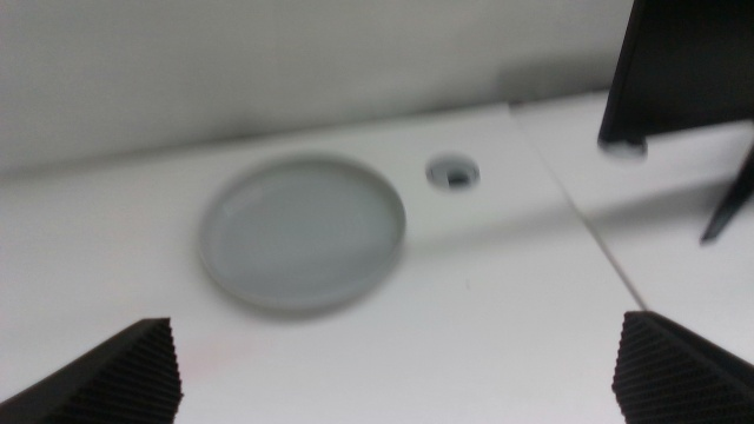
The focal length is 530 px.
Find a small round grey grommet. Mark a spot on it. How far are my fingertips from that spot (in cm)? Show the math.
Where the fingertips would meet: pixel (407, 352), depth: about 11.9 cm
Small round grey grommet: pixel (451, 170), depth: about 55.4 cm
Forward = object depth - fingertip depth = 55.4 - 11.9 = 43.5 cm
Right of the fingertips: about 7.1 cm
Down from the fingertips: about -7.4 cm
Straight-line distance = sqrt(forward^2 + right^2 + down^2) = sqrt(43.5^2 + 7.1^2 + (-7.4)^2) = 44.7 cm
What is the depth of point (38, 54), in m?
0.48
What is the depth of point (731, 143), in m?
0.60
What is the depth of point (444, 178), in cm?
54.6
